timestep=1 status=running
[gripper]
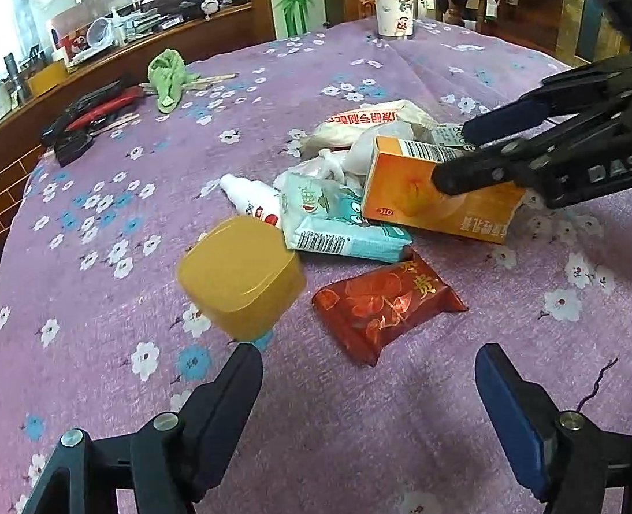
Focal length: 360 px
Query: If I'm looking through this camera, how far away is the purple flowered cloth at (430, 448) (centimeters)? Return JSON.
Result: {"result_cm": 14.1}
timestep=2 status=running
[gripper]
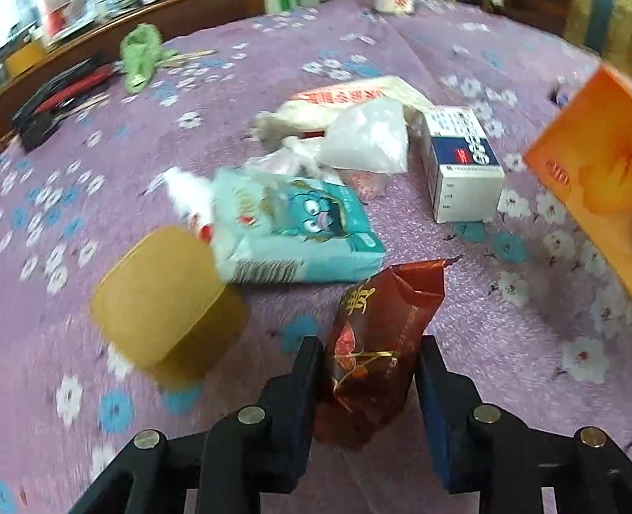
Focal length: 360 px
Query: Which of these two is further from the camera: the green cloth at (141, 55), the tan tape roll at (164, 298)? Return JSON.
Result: {"result": "green cloth"}
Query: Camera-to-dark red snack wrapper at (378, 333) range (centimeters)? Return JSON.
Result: {"result_cm": 10.5}
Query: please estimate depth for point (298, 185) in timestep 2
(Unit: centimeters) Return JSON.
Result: {"result_cm": 17.1}
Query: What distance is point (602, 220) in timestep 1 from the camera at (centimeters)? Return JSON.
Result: {"result_cm": 21.3}
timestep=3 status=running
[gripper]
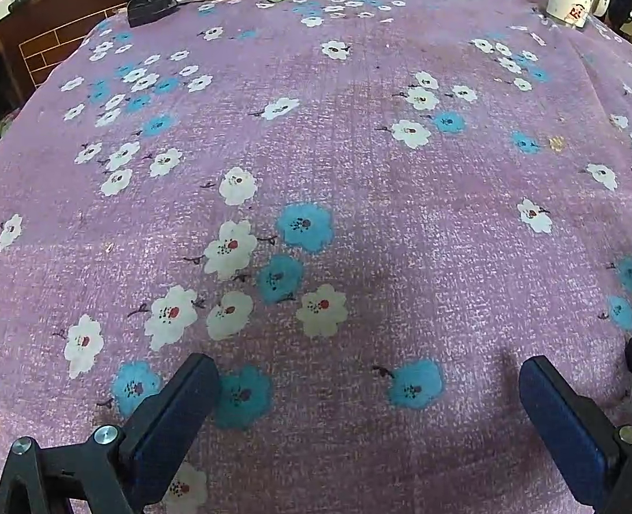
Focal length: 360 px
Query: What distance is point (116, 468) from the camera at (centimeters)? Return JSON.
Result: {"result_cm": 5.9}
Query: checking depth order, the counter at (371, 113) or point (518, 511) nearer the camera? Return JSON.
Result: {"result": "point (518, 511)"}
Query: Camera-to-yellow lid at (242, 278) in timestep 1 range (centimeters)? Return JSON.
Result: {"result_cm": 19.1}
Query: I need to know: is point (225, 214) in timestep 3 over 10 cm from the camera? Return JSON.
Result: {"result": true}
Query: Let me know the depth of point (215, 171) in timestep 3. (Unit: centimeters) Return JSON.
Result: {"result_cm": 17.3}
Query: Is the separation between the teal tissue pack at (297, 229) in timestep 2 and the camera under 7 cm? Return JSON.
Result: {"result": false}
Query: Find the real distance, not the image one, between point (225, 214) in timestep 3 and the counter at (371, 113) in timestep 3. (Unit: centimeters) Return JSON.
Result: {"result_cm": 10.6}
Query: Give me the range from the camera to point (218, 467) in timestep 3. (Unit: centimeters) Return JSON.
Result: {"result_cm": 9.9}
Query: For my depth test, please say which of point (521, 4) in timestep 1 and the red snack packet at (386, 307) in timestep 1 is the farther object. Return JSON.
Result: {"result": "point (521, 4) in timestep 1"}
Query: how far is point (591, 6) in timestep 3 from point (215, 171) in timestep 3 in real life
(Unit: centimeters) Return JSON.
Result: {"result_cm": 60.2}
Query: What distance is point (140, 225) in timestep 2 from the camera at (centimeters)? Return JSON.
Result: {"result_cm": 21.9}
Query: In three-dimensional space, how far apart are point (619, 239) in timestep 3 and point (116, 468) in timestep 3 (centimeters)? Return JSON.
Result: {"result_cm": 23.1}
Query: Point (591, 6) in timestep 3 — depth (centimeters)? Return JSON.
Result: {"result_cm": 32.0}
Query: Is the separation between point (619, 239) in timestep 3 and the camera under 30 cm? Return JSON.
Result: {"result": true}
